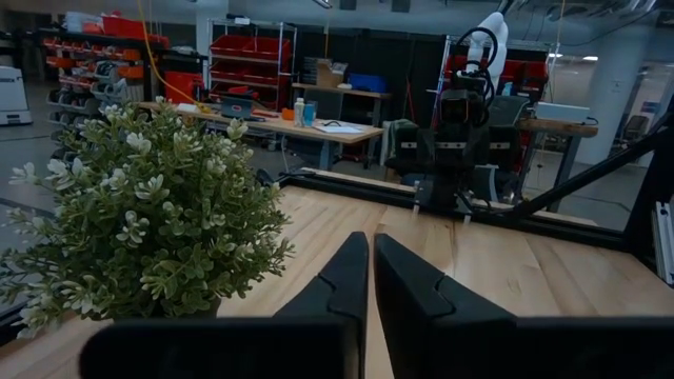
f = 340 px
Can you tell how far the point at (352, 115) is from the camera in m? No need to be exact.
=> Seen from the camera, the point at (352, 115) lies at a depth of 4.0 m.
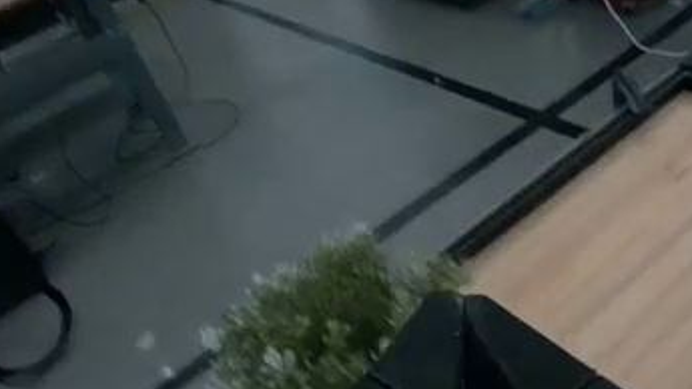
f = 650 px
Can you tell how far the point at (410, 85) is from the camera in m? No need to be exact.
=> Seen from the camera, the point at (410, 85) lies at a depth of 2.7 m.
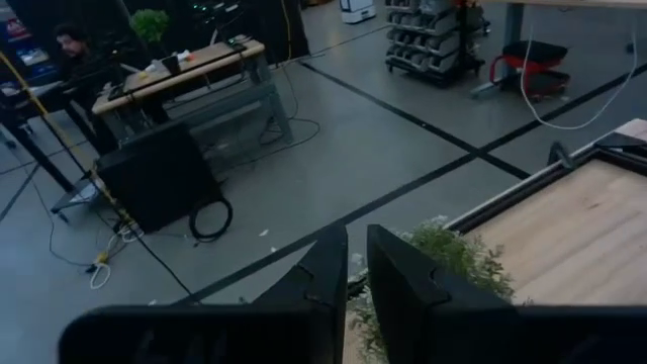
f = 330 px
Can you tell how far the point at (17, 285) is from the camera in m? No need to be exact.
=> Seen from the camera, the point at (17, 285) lies at a depth of 2.2 m.
